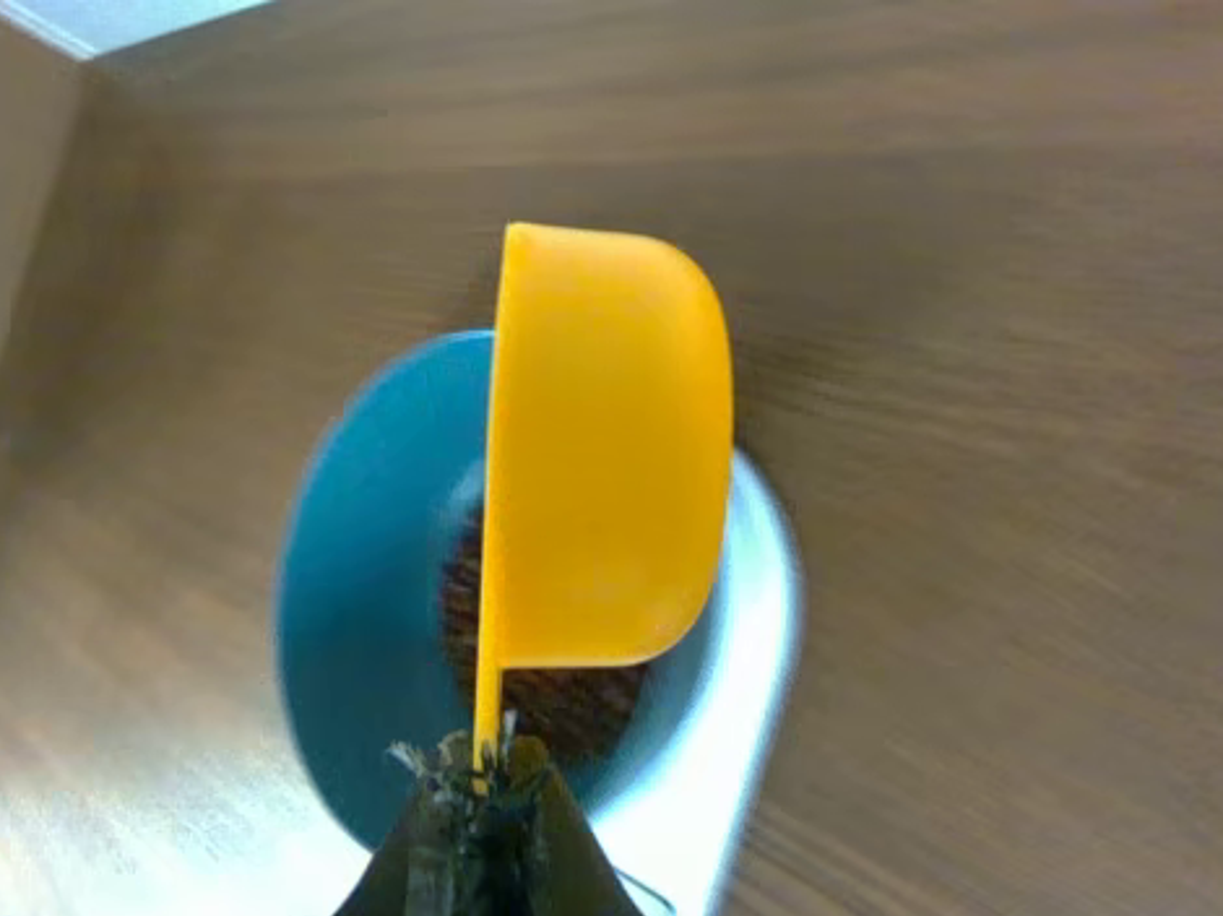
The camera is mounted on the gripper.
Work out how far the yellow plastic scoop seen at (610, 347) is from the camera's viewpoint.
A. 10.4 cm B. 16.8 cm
A. 10.4 cm
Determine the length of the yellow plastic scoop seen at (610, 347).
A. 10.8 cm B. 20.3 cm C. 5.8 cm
C. 5.8 cm
